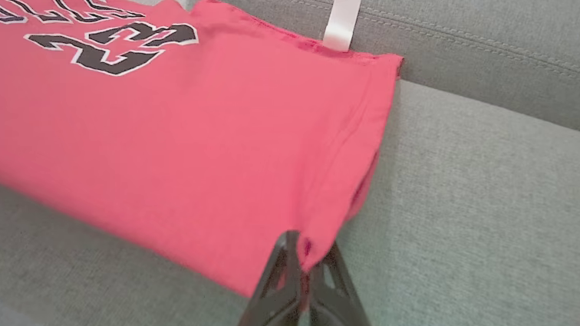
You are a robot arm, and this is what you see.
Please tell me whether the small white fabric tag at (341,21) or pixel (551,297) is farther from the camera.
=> the small white fabric tag at (341,21)
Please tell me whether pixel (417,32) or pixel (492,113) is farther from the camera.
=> pixel (417,32)
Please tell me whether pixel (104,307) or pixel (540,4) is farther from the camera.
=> pixel (540,4)
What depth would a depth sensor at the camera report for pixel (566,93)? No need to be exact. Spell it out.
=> three hundred twenty-eight millimetres
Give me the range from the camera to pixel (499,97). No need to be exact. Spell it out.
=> three hundred forty-eight millimetres
